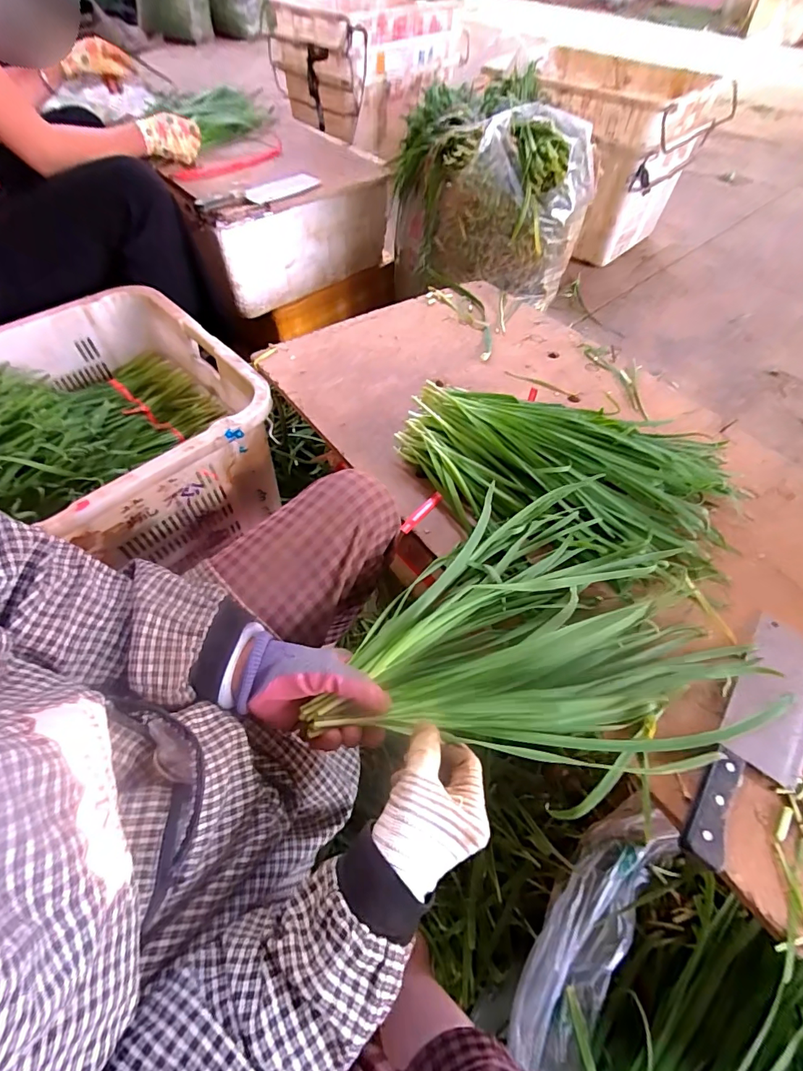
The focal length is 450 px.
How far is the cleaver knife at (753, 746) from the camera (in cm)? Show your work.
Edge pixels: (802, 636), (719, 872)
Real span across the view ≈ 22.8 cm
Span in pixels = sqrt((802 - 719)^2 + (872 - 636)^2) = 250 px
Depth = focal length * real span / span in pixels = 450 * 22.8 / 250 = 41.0 cm
